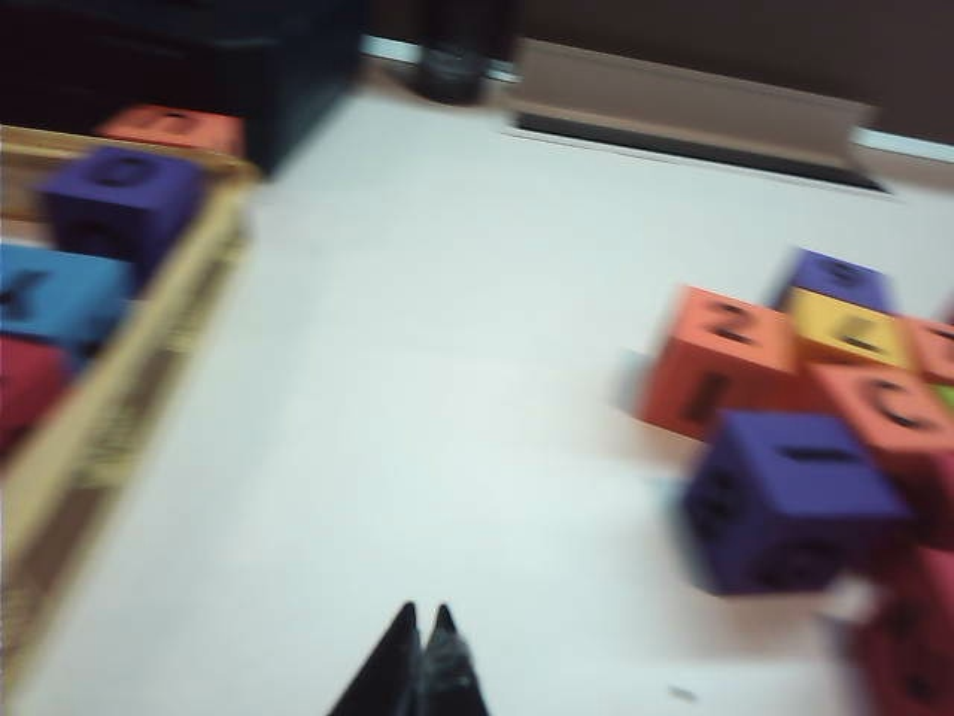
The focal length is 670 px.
Operator: If I flick the orange block at [726, 357] sideways toward whichever left-or-right border of the image is farthest, does it go right or left?
Robot: left
Operator: Does a band rising from the image's bottom edge touch the purple cube at [856, 284] before it touches the purple block at [790, 503]?
Robot: no
